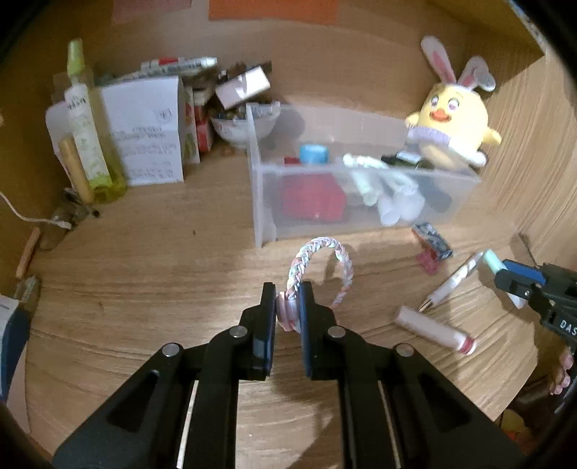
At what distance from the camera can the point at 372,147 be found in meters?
0.31

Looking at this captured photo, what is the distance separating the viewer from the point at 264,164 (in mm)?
136

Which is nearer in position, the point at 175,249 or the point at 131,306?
the point at 131,306

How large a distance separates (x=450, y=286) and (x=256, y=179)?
186mm

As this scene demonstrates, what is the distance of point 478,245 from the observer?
0.695 ft

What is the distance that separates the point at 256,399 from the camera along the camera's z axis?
0.349 ft

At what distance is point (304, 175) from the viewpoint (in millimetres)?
143

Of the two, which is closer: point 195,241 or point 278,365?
point 278,365

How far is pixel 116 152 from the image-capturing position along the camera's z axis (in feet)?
0.66

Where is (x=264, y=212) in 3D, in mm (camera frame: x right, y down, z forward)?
(-17, -16, 163)

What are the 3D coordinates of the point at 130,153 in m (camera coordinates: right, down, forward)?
(-0.196, -0.099, 0.211)

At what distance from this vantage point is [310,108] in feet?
0.82

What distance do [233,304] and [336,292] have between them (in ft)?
0.25

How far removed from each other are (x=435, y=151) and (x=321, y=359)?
32.1cm

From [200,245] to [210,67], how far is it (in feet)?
0.69

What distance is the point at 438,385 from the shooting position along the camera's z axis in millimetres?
43
